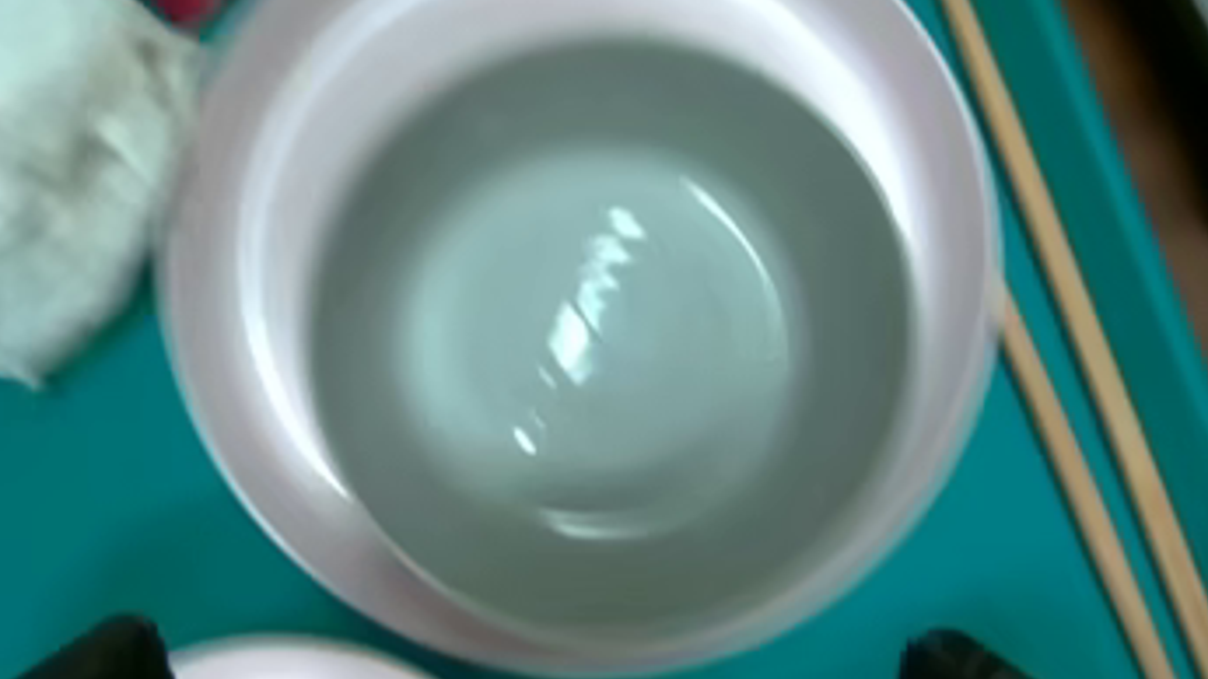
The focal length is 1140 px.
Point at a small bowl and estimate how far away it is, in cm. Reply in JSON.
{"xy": [586, 267], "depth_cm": 26.5}
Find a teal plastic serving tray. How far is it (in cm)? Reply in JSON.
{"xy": [40, 512], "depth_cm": 26.8}
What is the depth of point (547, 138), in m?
0.258
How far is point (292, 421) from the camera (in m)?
0.258
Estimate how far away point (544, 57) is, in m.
0.234
